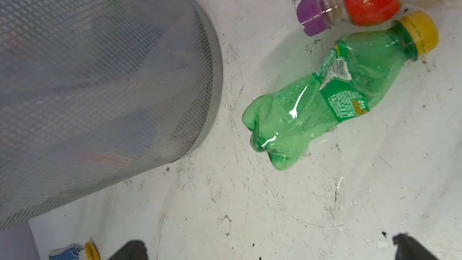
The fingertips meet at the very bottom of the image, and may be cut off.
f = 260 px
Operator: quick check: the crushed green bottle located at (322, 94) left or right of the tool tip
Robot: Right.
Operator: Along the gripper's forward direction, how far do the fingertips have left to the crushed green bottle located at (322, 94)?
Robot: 11.4 cm.
